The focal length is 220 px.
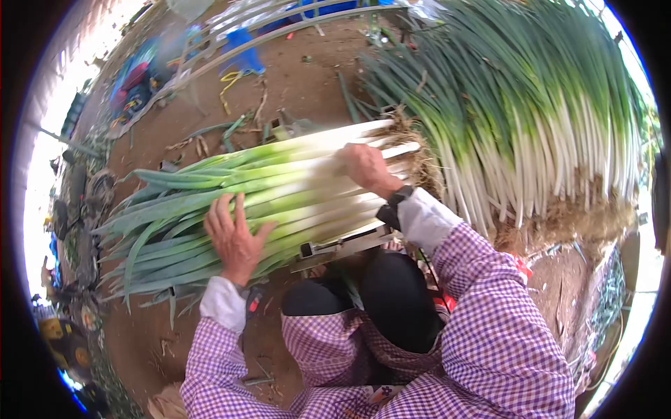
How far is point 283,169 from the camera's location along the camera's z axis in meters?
0.43

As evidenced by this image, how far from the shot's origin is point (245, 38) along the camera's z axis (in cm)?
84.7

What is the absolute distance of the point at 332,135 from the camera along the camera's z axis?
517 millimetres

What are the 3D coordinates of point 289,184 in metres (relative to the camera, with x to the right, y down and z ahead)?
(-0.110, -0.037, 0.447)

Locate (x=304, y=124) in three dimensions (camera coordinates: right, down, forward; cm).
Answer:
(-17.1, -35.5, 93.3)

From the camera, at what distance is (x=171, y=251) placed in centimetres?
37.4

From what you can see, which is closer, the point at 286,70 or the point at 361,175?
the point at 361,175

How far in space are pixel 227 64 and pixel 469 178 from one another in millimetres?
1387

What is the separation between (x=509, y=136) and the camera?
57.9 centimetres

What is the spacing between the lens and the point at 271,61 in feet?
3.42

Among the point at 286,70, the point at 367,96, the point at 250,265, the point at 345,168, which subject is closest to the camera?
the point at 250,265

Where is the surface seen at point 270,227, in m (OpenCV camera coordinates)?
(-0.138, 0.050, 0.400)

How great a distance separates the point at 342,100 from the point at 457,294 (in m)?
0.93

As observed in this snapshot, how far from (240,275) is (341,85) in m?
0.95

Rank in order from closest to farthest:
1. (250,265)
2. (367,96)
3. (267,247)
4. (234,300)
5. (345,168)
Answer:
(234,300)
(250,265)
(267,247)
(345,168)
(367,96)

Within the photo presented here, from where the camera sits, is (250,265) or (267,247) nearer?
(250,265)

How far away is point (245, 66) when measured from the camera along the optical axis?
1010 mm

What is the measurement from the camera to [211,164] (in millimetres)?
461

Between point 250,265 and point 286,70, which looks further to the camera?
point 286,70

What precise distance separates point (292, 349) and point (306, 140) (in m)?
0.45

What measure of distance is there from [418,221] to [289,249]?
0.903 feet

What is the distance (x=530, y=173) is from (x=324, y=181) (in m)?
0.71

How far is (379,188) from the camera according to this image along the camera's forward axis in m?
0.38
